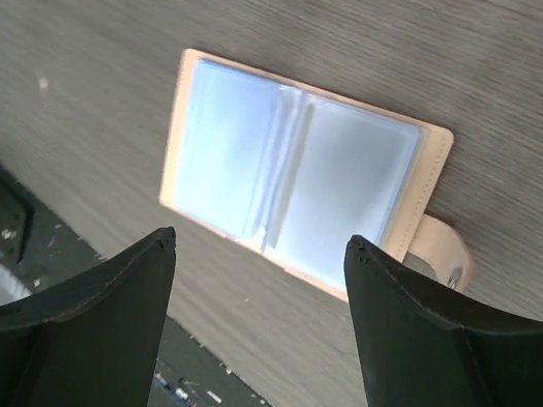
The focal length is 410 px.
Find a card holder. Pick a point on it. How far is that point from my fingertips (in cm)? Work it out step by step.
Where the fingertips would meet: pixel (257, 242), depth ≈ 14.9 cm
Card holder: pixel (288, 167), depth ≈ 22.1 cm
Forward = object depth - fingertip depth = 22.1 - 14.9 = 7.2 cm
Right of the fingertips ≈ 1.5 cm
Down from the fingertips ≈ -3.2 cm
Total distance = √(forward² + right² + down²) = √(7.2² + 1.5² + (-3.2)²) = 8.0 cm
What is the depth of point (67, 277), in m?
0.356
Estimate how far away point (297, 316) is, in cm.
24.5
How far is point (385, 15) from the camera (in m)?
0.187
